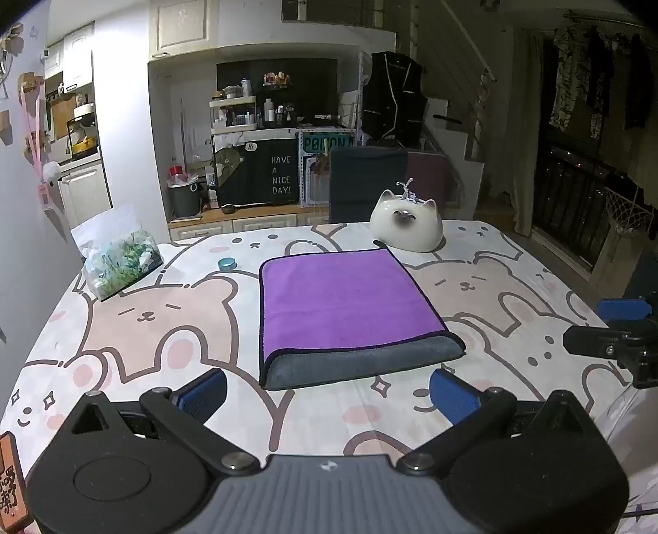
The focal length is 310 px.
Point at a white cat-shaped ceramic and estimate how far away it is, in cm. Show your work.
Pixel: (407, 225)
Opposite edges: (401, 249), (413, 199)
Size in the image = sqrt((413 - 401)^2 + (249 - 199)^2) = 51 px
Actual size: about 12.0 cm
Distance = focal length * actual size / size in the image = 310 * 12.0 / 51 = 72.9 cm
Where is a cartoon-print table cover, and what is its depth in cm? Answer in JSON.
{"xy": [188, 319], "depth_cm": 48.9}
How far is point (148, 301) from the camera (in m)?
0.525
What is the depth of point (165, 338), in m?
0.451
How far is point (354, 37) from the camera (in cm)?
150.5
